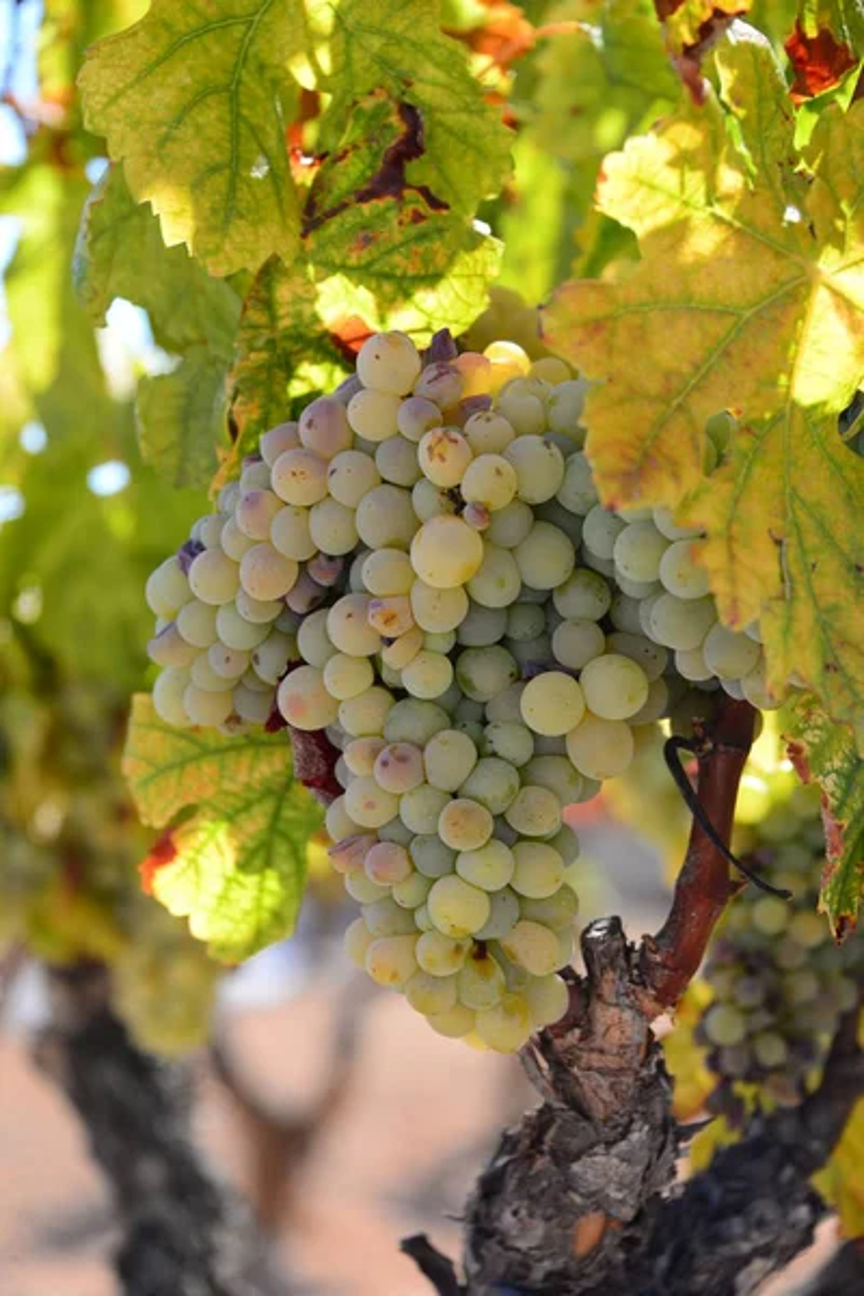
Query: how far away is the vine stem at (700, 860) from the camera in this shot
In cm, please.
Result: Depth: 57 cm.
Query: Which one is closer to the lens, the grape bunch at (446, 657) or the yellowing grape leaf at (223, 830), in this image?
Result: It's the grape bunch.
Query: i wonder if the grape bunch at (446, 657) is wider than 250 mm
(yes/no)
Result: No.
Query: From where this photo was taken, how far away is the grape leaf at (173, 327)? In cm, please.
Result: Close to 66 cm.
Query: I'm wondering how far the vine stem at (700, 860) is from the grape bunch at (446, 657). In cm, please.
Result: About 9 cm.
